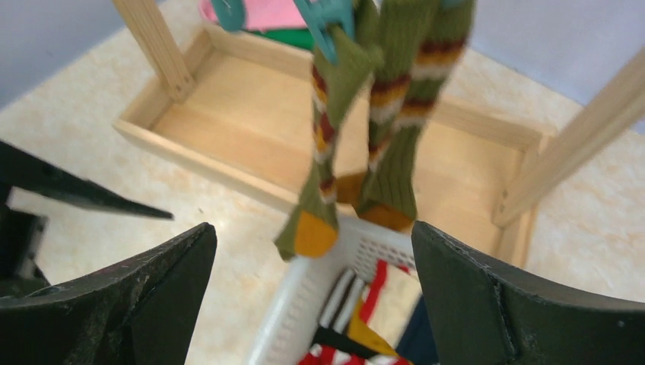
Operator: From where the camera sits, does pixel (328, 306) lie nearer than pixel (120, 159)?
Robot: yes
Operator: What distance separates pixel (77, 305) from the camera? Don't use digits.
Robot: sixty-three millimetres
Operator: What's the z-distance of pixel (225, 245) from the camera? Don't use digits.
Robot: four hundred forty millimetres
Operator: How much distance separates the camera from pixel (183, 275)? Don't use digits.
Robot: one hundred twelve millimetres
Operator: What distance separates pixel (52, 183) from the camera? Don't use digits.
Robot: one hundred ninety-eight millimetres
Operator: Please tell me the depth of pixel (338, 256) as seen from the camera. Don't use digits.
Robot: three hundred sixty-nine millimetres
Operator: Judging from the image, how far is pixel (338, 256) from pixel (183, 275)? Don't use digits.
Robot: two hundred seventy millimetres
